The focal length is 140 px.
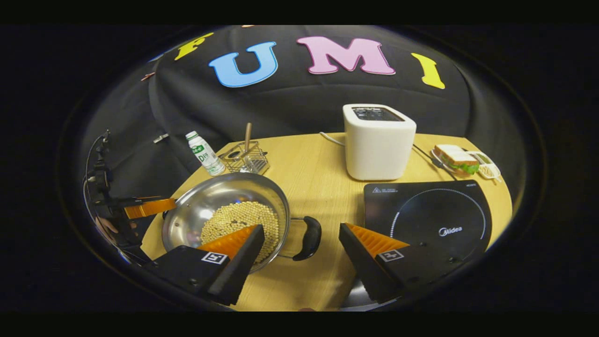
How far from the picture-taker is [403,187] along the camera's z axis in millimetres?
198

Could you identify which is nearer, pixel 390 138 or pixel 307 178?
pixel 390 138

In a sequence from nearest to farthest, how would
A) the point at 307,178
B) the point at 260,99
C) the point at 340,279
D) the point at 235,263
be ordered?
1. the point at 235,263
2. the point at 340,279
3. the point at 307,178
4. the point at 260,99

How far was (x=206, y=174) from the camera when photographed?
450 millimetres

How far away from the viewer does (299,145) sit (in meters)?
0.495

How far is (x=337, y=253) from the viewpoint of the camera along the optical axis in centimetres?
18.9

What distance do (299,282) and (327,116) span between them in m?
0.750

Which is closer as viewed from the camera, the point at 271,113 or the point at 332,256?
the point at 332,256

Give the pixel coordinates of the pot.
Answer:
(210, 196)

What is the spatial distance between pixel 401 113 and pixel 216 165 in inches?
32.57

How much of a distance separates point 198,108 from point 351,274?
89.8 cm

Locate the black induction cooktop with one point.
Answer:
(435, 220)

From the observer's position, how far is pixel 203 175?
44.8 centimetres

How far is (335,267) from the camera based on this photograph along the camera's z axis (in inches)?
6.63

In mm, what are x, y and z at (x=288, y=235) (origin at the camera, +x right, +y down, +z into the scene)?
(-19, 113, 235)

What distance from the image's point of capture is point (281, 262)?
0.195m

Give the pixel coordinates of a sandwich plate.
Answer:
(456, 159)

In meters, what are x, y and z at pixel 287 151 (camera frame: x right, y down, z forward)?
(-0.041, -0.109, 0.474)

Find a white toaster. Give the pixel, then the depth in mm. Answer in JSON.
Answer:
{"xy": [378, 140], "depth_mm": 201}

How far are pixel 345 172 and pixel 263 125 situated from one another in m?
0.572

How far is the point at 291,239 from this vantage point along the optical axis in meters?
0.228
